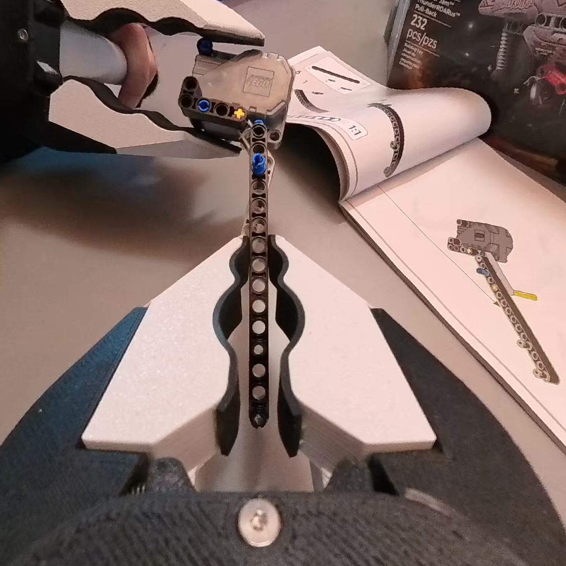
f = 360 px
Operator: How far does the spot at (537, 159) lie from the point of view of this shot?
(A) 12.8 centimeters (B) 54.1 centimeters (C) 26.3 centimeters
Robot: (C) 26.3 centimeters
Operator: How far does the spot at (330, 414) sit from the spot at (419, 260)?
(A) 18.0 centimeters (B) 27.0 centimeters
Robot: (A) 18.0 centimeters
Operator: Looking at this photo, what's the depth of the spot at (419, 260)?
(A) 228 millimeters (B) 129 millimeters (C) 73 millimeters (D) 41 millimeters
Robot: (A) 228 millimeters
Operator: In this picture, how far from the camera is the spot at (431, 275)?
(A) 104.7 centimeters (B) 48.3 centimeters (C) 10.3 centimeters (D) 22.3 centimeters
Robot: (D) 22.3 centimeters
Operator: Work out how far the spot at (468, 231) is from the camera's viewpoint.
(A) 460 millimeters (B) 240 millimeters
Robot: (B) 240 millimeters
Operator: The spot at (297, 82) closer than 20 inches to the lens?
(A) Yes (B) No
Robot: (A) Yes
